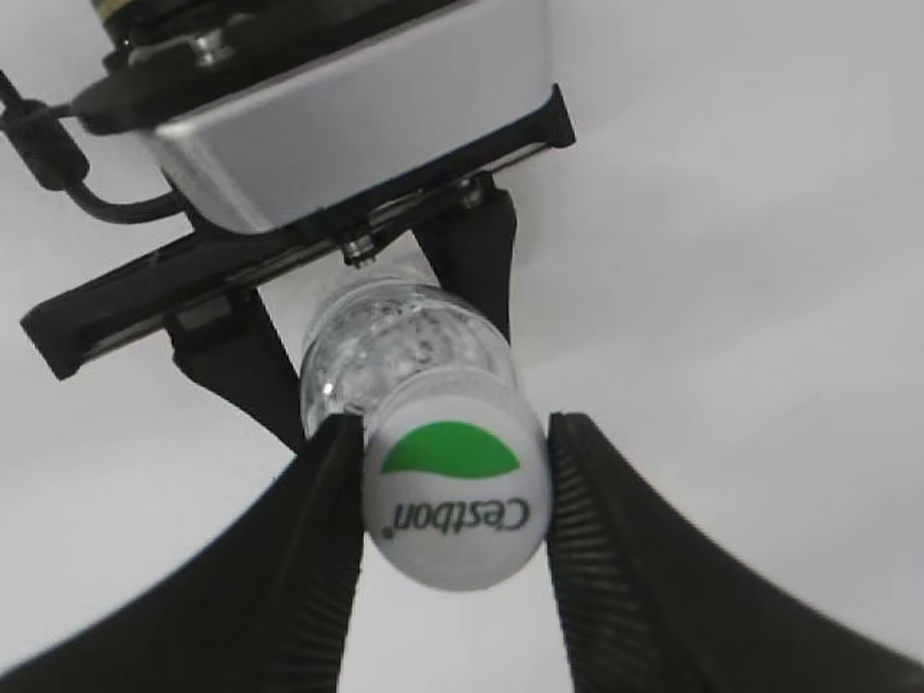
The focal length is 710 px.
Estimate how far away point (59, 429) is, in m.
0.28
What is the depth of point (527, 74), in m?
0.12
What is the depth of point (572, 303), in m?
0.29
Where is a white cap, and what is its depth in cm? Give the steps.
Position in the image: (456, 480)
Edges: (457, 370), (457, 591)
Apparent size = 591 - 370 = 221 px
Physical size ≈ 3.3 cm
Distance from the camera = focal length · physical size / apparent size = 710 · 3.3 / 221 = 10.6 cm
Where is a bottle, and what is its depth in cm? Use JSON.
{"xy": [402, 354], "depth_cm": 16.1}
